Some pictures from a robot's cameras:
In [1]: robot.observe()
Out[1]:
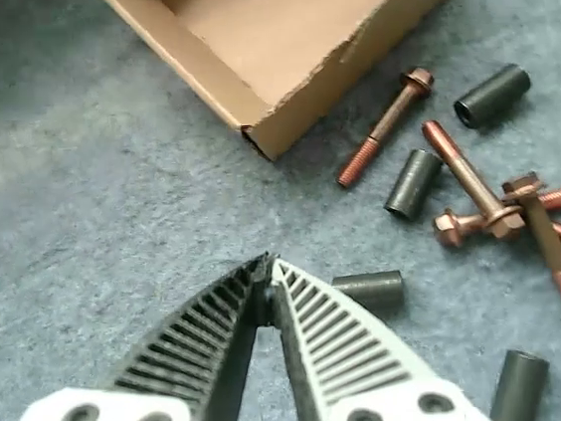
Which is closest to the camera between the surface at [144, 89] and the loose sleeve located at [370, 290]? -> The loose sleeve located at [370, 290]
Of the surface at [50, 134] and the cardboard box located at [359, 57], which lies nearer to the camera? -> The cardboard box located at [359, 57]
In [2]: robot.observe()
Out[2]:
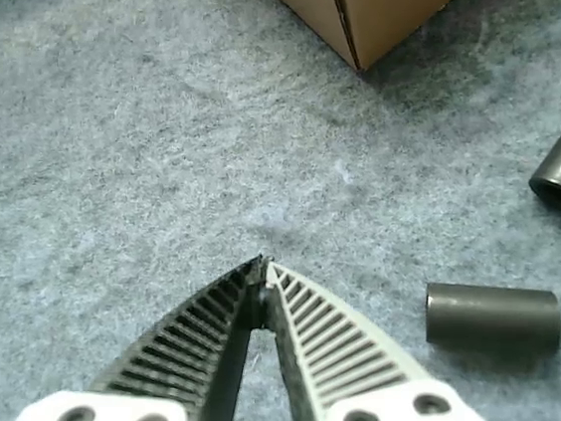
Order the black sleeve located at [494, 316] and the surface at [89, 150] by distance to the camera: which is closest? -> The black sleeve located at [494, 316]
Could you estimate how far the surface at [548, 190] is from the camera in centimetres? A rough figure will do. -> Roughly 14 centimetres
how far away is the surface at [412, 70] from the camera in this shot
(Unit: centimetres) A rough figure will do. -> Roughly 17 centimetres
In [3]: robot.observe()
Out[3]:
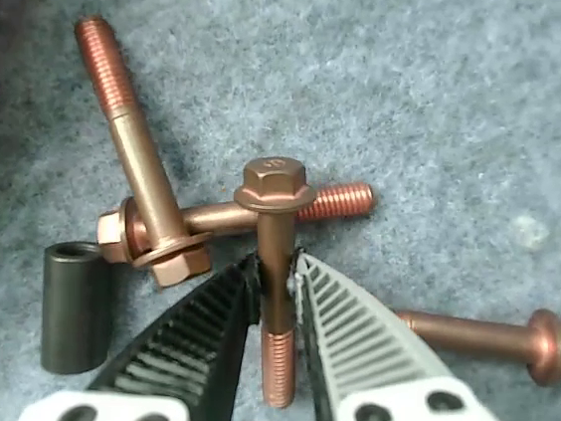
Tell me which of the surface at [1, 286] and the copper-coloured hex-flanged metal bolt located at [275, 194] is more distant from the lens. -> The surface at [1, 286]
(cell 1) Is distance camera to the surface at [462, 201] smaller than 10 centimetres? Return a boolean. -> False
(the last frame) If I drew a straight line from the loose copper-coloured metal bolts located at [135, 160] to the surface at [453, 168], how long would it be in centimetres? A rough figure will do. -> Roughly 9 centimetres
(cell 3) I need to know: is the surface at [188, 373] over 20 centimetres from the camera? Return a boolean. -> False
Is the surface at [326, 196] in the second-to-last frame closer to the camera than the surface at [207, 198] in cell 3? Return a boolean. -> False
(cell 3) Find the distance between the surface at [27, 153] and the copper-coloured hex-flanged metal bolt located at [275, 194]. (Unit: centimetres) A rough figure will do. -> Roughly 8 centimetres
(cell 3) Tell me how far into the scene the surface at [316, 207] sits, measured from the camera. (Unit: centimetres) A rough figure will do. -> Roughly 12 centimetres
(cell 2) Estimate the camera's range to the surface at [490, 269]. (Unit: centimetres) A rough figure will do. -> Roughly 14 centimetres
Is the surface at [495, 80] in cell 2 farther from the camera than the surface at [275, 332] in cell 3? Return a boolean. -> True
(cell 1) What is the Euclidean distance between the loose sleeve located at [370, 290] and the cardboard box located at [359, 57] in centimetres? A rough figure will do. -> Roughly 12 centimetres
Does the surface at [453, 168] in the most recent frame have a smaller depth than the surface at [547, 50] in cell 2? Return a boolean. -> True
